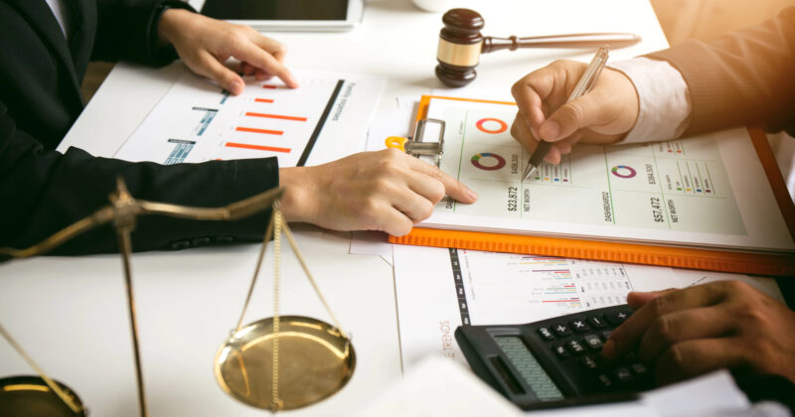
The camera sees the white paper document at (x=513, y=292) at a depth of 60.2 cm.
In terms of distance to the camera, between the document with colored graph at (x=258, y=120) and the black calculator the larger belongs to the document with colored graph.
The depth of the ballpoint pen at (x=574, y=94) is 71.1 cm.
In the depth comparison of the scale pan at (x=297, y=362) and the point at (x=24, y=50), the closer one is the scale pan at (x=297, y=362).
